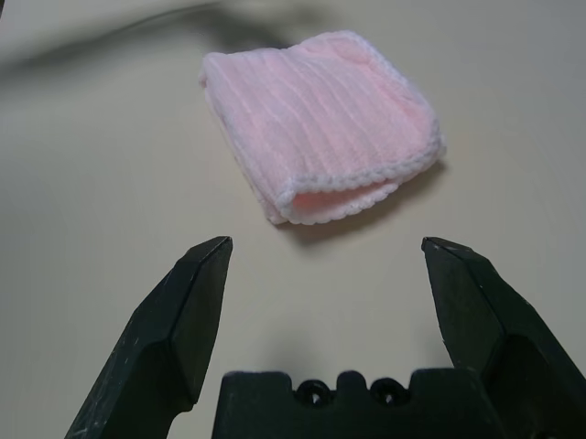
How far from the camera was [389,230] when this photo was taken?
220 mm

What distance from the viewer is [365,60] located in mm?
276

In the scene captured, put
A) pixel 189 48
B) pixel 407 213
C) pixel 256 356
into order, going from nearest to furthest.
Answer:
pixel 256 356, pixel 407 213, pixel 189 48

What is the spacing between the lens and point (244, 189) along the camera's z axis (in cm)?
23.9

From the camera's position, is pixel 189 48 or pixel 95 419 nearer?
pixel 95 419

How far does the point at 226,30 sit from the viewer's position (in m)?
0.384

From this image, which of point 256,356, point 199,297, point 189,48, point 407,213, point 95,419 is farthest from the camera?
point 189,48

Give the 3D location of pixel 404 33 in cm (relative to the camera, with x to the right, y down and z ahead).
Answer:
(12.7, -20.4, 39.0)

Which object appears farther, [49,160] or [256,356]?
[49,160]

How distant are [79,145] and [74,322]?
142 millimetres

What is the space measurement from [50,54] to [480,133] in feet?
1.305

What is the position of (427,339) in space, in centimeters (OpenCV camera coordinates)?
(7.0, 6.0, 17.9)

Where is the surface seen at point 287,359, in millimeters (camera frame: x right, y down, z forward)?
(0, 66, 171)

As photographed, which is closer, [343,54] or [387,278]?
[387,278]

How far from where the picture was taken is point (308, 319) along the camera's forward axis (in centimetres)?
18.4

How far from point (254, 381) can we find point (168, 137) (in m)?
0.243

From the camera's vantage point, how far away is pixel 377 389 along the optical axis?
0.061 m

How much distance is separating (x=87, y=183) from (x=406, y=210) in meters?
0.211

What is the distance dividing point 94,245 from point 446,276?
7.46 inches

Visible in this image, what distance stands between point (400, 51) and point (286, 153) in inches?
9.22

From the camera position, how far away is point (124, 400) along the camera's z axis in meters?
0.065

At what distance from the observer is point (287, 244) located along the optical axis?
0.698 feet

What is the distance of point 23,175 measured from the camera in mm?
243
